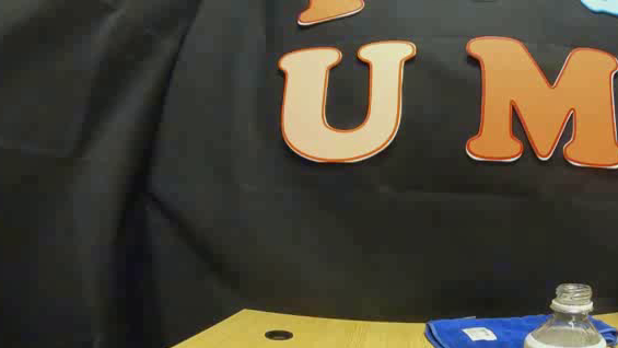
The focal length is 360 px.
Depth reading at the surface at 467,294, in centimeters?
65.1
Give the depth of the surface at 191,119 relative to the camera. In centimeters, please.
89.0
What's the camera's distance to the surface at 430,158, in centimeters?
69.7
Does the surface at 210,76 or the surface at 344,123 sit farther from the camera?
surface at 210,76
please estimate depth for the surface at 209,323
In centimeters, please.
82.1
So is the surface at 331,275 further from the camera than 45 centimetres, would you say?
Yes
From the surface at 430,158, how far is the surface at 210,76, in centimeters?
62.2
